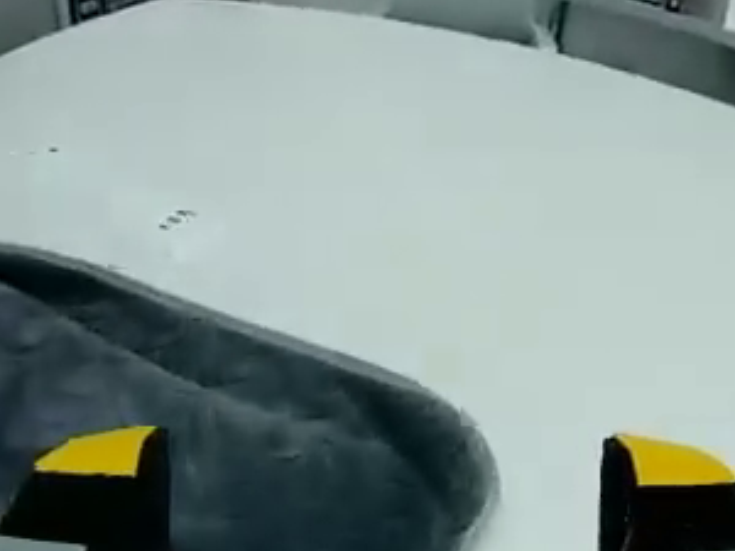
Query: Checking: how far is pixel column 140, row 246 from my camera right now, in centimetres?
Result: ~33.6 centimetres.
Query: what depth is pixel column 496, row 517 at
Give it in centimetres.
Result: ~20.5 centimetres.
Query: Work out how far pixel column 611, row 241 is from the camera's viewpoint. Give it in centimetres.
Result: ~34.8 centimetres.
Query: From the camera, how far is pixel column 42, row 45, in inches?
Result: ~28.8 inches.
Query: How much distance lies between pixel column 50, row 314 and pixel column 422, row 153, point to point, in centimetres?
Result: ~32.4 centimetres.
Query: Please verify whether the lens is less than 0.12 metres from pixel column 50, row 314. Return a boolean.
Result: False
